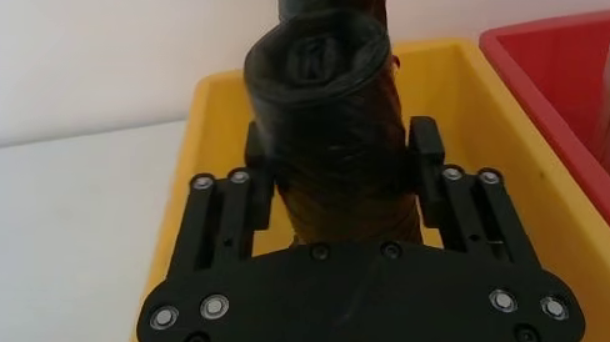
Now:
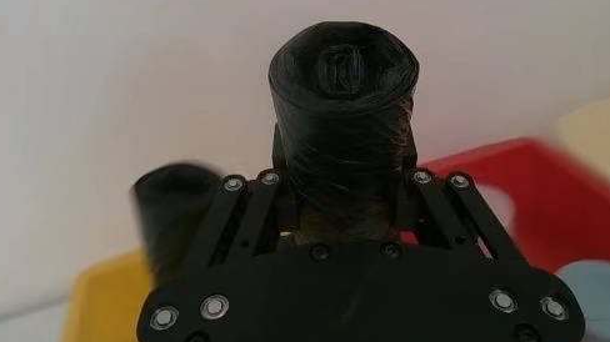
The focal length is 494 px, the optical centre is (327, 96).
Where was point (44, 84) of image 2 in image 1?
out of view
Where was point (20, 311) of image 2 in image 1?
[149, 123]
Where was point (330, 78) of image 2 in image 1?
moved
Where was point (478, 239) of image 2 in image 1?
on the gripper
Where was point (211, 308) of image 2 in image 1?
on the gripper
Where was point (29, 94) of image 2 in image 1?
out of view
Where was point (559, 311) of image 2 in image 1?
on the gripper
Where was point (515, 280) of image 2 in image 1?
on the gripper
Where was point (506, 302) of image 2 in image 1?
on the gripper
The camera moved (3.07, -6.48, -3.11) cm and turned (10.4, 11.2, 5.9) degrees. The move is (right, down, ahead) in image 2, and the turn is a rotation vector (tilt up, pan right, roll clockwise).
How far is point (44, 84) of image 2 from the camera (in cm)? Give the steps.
Match in image 1: out of view, so can't triangulate
Estimated depth ≈ 36.2 cm
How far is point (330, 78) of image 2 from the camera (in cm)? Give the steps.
Match in image 1: it moved, so can't triangulate
Estimated depth ≈ 14.8 cm
